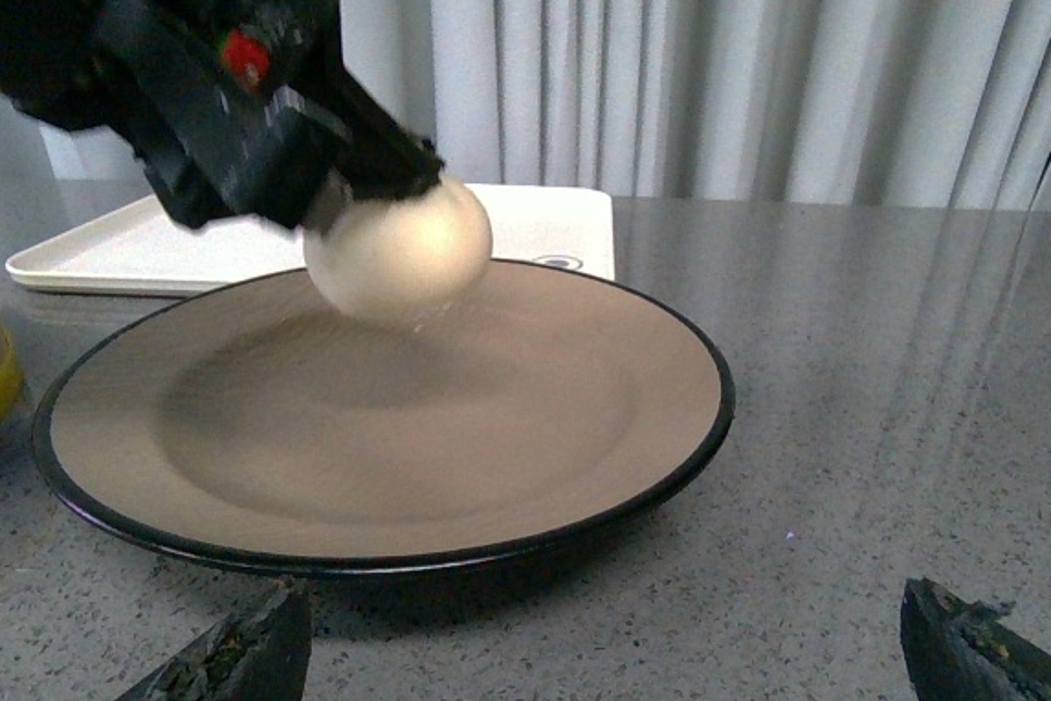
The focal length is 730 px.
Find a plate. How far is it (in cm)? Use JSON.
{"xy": [250, 432], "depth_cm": 26.5}
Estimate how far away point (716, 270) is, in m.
0.509
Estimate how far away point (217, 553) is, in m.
0.165
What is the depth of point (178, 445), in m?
0.235
